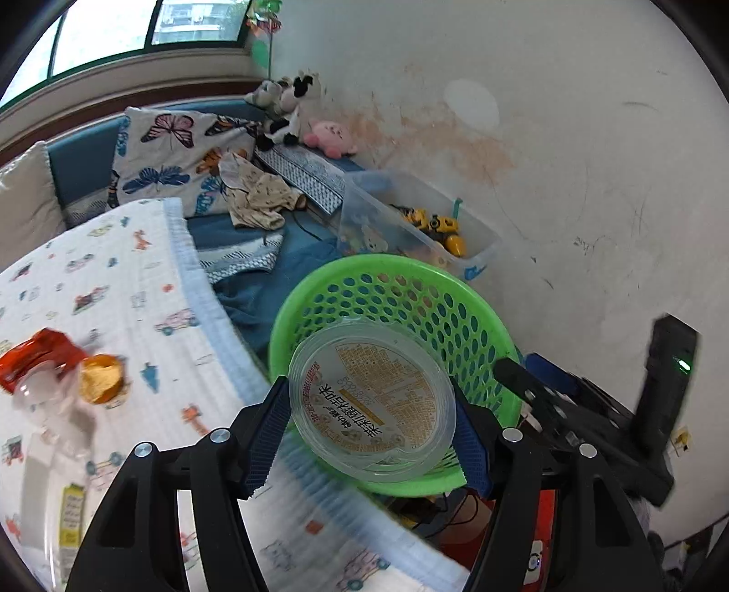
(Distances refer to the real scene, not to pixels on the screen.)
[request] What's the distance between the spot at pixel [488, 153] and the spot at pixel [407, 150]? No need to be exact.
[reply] around 296 mm
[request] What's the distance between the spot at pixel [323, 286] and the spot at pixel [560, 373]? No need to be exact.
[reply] around 258 mm
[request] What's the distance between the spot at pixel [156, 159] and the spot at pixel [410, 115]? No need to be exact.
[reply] around 907 mm
